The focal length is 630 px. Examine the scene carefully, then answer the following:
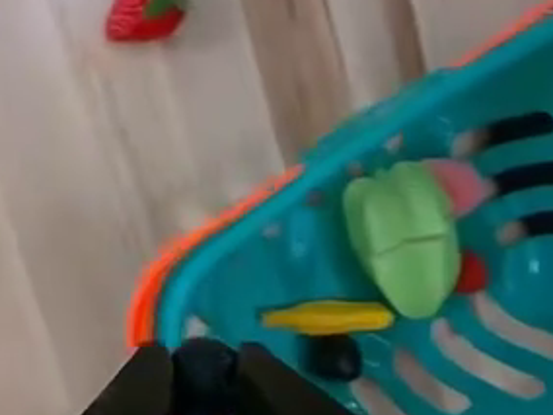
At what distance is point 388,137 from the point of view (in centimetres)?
22.8

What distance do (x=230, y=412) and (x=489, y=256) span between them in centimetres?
28.8

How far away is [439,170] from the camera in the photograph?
0.328m

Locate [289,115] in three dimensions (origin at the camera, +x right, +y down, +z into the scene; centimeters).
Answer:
(0.5, -4.5, 32.4)

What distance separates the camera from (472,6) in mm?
359

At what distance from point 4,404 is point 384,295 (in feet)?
0.652

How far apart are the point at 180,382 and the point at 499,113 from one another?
0.282 meters

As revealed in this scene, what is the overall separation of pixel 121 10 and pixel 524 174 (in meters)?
0.216

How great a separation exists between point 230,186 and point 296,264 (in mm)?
52

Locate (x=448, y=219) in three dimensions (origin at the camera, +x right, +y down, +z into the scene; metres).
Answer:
(0.077, 0.006, 0.309)

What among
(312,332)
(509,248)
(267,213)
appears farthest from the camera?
(509,248)

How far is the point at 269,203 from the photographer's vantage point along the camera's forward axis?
21.6cm

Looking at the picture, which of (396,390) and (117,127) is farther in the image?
(396,390)

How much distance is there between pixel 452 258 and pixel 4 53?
22.7 cm

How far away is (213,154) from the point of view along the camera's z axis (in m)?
0.311

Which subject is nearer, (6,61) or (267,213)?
(267,213)

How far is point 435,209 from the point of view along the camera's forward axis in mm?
299

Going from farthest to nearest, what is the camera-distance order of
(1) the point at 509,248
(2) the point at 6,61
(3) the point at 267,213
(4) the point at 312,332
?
1. (1) the point at 509,248
2. (4) the point at 312,332
3. (2) the point at 6,61
4. (3) the point at 267,213

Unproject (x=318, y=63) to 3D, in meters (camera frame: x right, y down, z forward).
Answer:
(0.019, -0.070, 0.329)

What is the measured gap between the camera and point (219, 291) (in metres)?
0.310

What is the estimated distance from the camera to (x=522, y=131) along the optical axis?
1.105 ft

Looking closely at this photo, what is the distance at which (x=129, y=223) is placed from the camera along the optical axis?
0.296m
